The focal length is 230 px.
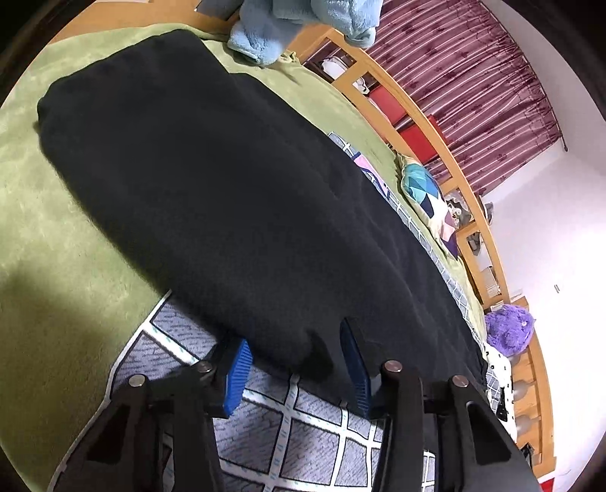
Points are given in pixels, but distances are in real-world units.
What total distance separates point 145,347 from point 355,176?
1.022 feet

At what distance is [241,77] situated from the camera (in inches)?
9.54

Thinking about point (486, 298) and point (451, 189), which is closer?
point (451, 189)

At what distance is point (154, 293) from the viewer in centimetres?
8.5

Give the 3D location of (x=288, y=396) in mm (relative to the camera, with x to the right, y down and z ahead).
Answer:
(-5, 67, 104)

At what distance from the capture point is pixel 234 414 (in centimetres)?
8.1

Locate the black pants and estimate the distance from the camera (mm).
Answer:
(235, 197), 114 mm

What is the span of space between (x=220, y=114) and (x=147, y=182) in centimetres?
6.8

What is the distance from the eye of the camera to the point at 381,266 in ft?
0.606

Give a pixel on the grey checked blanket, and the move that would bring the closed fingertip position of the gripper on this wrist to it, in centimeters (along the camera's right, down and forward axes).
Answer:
(303, 435), offset (0.2, 5.4, -3.4)

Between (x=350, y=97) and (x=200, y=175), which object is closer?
(x=200, y=175)

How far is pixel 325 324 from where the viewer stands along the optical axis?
129mm

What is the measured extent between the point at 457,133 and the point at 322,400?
256.8cm

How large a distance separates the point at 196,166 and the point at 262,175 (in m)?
0.041

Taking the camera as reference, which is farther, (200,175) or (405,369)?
(200,175)

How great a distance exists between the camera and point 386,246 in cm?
27.8

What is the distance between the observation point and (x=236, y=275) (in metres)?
0.103

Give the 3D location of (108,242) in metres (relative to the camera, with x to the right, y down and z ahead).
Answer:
(-0.084, -0.009, 0.077)

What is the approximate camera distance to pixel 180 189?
9.6cm

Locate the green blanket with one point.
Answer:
[45, 242]
